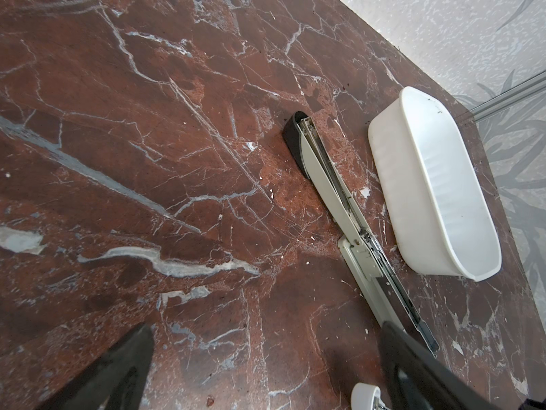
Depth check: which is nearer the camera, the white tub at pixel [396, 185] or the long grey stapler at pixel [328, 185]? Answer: The long grey stapler.
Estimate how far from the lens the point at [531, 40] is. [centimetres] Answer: 56.5 cm.
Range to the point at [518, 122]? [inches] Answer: 27.0 in.
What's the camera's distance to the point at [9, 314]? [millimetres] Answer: 117 mm.
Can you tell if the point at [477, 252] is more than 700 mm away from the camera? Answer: No.
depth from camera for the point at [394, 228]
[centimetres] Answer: 32.0 cm.
